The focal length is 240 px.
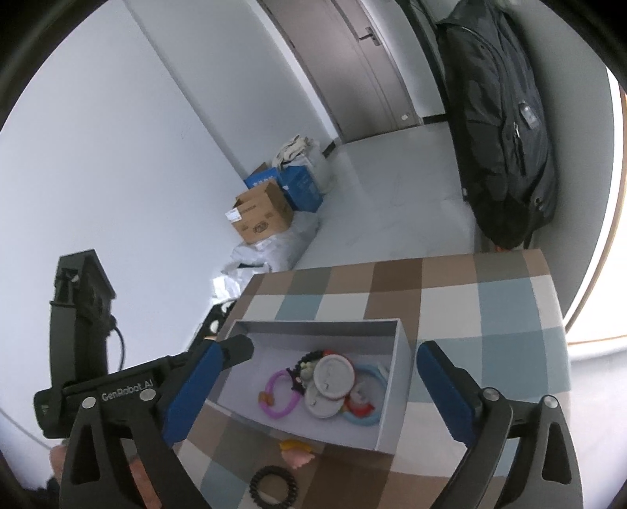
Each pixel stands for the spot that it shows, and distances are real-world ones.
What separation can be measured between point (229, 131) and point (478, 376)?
159.0 centimetres

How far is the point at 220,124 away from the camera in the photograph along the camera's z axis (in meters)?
1.25

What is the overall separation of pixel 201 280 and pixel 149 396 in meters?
1.15

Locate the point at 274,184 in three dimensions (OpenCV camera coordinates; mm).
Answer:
(-197, -356, 1189)

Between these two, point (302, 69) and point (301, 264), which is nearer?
point (301, 264)

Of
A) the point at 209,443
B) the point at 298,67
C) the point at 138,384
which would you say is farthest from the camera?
the point at 298,67

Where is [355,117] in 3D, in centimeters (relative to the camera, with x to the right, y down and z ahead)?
(41.2, -140.3, 217.2)

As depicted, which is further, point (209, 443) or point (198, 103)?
point (198, 103)

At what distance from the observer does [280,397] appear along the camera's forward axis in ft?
0.73

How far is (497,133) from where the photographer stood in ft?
0.79

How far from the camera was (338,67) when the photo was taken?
1819 mm

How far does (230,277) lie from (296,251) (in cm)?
33.9

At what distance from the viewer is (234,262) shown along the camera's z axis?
125.0cm

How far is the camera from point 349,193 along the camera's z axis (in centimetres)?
148.2

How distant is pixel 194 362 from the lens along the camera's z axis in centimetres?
8.2

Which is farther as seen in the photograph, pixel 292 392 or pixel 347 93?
pixel 347 93

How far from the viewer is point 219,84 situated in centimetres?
121.6

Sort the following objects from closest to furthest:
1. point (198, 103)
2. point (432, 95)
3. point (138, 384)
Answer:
point (138, 384), point (198, 103), point (432, 95)

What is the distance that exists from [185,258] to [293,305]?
0.91 metres

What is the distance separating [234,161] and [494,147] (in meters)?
1.37

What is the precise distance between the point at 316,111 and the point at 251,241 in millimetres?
1741

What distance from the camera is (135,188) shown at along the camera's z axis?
0.83 metres

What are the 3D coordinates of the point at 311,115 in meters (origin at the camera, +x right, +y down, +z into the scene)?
(-0.026, -1.374, 2.121)
